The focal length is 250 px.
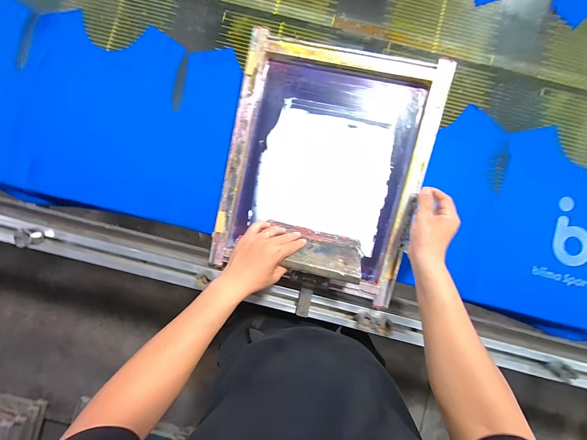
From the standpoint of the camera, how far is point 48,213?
0.577 meters

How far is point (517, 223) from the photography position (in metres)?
0.601

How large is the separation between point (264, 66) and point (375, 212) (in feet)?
1.267

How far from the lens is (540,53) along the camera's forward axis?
601 millimetres

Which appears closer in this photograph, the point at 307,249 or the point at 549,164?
the point at 307,249

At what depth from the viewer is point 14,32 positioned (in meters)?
0.600

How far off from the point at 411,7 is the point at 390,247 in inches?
23.25

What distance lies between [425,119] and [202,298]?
515 millimetres

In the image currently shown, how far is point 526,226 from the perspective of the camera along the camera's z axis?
0.592 m

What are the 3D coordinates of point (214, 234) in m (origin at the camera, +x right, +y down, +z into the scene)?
(-0.174, 0.033, 0.549)

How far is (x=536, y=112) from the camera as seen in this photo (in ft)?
1.920

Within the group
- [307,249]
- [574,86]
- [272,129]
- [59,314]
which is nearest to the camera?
[307,249]

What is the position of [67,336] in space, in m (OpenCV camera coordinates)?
(-1.206, 0.624, 1.332)

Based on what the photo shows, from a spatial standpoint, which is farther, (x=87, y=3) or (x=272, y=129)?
(x=87, y=3)

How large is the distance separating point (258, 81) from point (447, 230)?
1.524ft

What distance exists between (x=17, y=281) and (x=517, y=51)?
2.150m

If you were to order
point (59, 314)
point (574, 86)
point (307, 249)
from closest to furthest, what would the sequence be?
point (307, 249) < point (574, 86) < point (59, 314)

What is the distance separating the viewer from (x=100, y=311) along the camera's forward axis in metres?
1.379

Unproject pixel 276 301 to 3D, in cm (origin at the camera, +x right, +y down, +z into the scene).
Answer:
(-3.8, 18.3, 56.2)

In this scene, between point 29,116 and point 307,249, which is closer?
point 307,249

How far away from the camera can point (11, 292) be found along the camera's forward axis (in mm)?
1271

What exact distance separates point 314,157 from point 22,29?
769 mm

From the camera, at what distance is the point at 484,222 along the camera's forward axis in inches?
25.17
